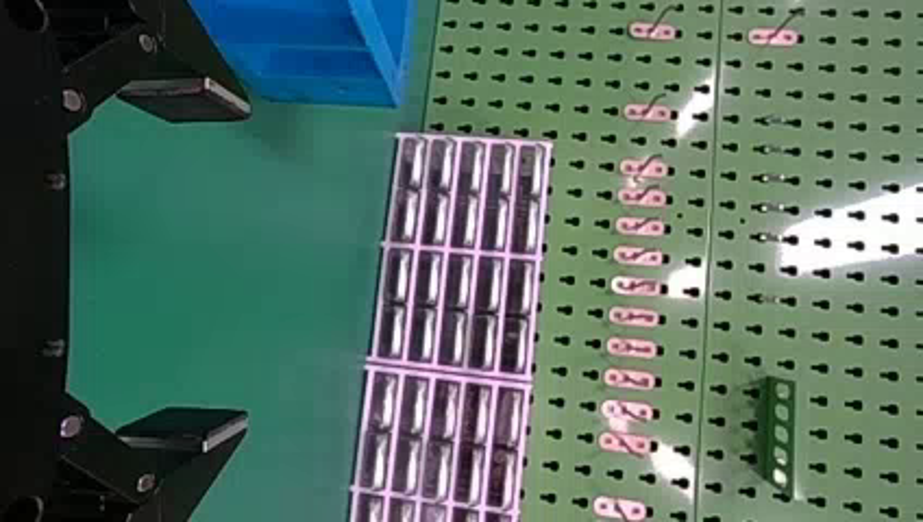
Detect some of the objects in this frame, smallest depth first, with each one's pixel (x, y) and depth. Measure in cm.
- blue plastic bin: [286, 51], 26.6 cm
- green terminal block: [778, 420], 68.7 cm
- green perforated board: [732, 318], 74.8 cm

